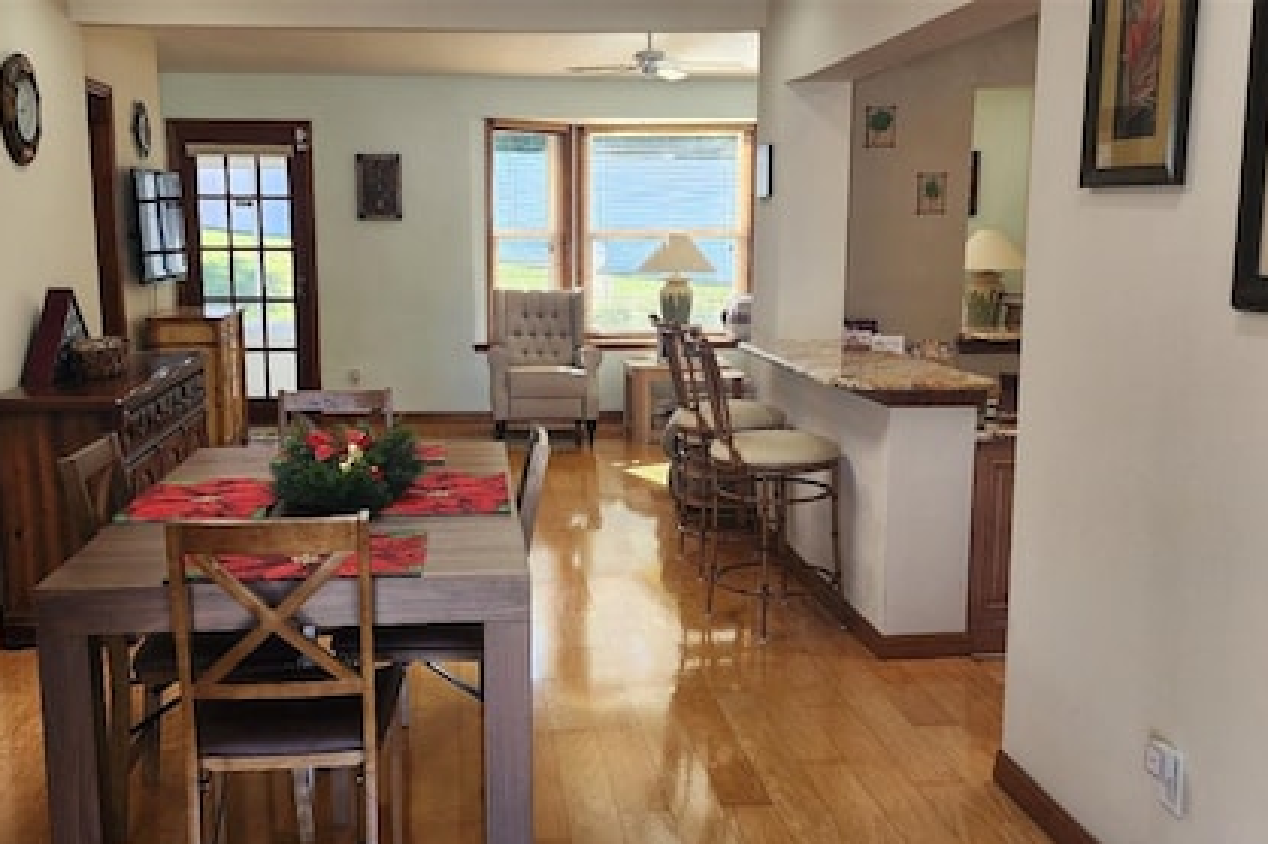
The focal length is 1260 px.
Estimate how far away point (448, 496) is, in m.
2.902
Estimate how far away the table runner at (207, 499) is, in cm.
287.1
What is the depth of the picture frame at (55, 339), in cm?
443.4
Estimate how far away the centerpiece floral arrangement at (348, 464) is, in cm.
272.9
